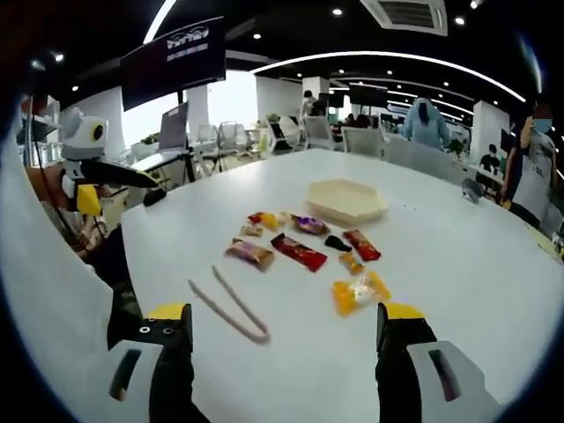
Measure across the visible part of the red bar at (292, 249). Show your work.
Real size ≈ 9.4 cm
Opposite edges: (272, 239), (322, 265)
Size in the image = √((322 - 272)² + (265 - 239)²) = 56 px
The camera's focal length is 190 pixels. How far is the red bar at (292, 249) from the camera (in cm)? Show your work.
Depth = focal length · real size / size in the image = 190 · 9.4 / 56 = 31.9 cm
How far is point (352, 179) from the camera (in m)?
0.643
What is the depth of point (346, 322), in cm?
19.3
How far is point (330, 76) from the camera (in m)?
4.733
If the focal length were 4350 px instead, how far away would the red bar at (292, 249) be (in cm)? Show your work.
Depth = focal length · real size / size in the image = 4350 · 9.4 / 56 = 730.2 cm
